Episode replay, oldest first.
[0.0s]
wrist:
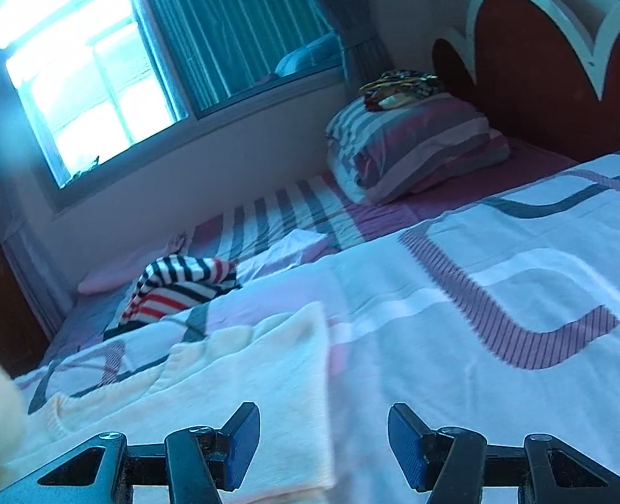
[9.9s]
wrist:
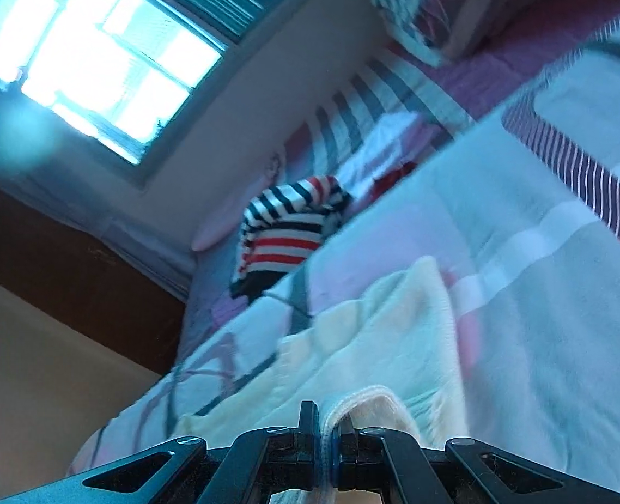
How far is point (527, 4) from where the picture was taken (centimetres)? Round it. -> 81
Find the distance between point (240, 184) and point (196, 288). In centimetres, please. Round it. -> 52
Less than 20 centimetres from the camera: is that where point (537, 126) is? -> no
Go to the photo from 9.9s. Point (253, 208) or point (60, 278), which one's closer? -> point (253, 208)
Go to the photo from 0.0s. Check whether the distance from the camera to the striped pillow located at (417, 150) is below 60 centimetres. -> no
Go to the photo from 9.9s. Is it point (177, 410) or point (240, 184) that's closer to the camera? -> point (177, 410)
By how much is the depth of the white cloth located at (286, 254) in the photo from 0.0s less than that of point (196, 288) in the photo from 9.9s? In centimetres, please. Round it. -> 54
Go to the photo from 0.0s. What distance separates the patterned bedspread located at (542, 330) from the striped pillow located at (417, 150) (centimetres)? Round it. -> 103
